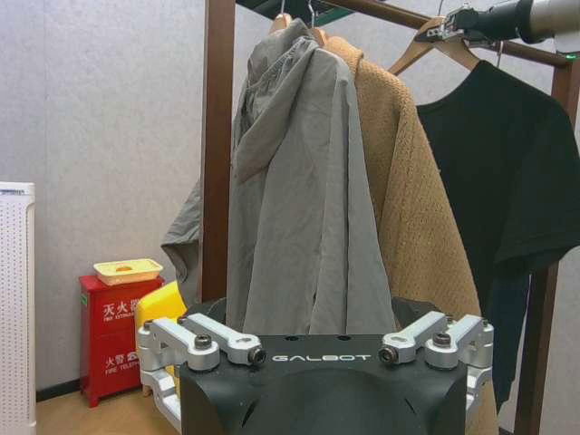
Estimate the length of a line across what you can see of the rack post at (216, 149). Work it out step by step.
True size ≈ 4.5 cm
Endpoints: (202, 149), (230, 150)
Apparent size = √((230 - 202)² + (150 - 149)²) = 28 px
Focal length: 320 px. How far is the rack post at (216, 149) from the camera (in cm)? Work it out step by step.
Depth = focal length × true size / apparent size = 320 × 4.5 / 28 = 51.4 cm
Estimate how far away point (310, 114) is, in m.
0.410
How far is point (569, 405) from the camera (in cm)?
120.9
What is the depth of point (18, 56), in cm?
126.6
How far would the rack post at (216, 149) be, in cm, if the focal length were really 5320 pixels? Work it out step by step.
Depth = focal length × true size / apparent size = 5320 × 4.5 / 28 = 855.0 cm
